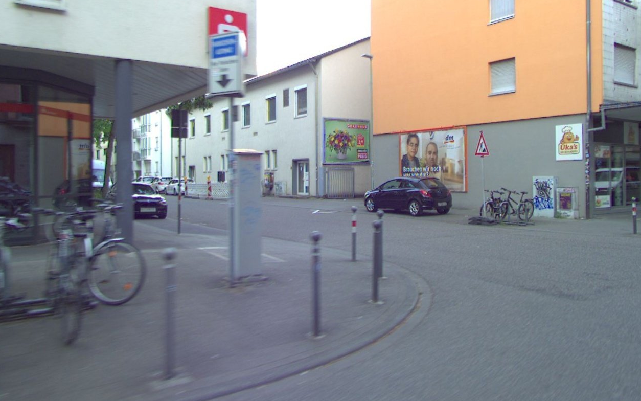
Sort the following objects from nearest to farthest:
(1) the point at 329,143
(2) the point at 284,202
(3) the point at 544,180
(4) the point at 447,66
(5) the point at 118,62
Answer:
1. (5) the point at 118,62
2. (3) the point at 544,180
3. (4) the point at 447,66
4. (2) the point at 284,202
5. (1) the point at 329,143

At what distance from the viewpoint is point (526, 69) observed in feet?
64.2

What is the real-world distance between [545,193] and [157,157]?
1825 inches

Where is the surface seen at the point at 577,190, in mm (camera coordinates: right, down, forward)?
(8690, -378, 18136)

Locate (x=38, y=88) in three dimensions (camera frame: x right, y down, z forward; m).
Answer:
(-6.45, -2.45, 10.98)

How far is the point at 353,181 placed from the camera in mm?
33032

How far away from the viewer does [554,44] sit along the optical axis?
61.3ft

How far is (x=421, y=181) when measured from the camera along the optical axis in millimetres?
19581

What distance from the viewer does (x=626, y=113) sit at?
1893 centimetres

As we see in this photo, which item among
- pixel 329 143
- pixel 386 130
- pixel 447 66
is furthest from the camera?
pixel 329 143

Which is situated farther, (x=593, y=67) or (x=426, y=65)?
(x=426, y=65)

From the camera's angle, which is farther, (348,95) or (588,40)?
(348,95)

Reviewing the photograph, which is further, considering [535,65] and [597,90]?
[535,65]

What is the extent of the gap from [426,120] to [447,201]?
527cm

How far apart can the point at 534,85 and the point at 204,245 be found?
14.8 meters

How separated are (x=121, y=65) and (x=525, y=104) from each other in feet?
52.2

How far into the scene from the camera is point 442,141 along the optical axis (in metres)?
22.9

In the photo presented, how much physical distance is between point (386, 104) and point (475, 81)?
511cm

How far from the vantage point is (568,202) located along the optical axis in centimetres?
1838

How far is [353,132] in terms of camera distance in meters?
32.9

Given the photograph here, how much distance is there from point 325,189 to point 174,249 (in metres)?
23.1

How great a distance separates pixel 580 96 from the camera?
18058mm

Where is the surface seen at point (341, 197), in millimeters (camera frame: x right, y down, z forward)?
(1247, -185, 31829)
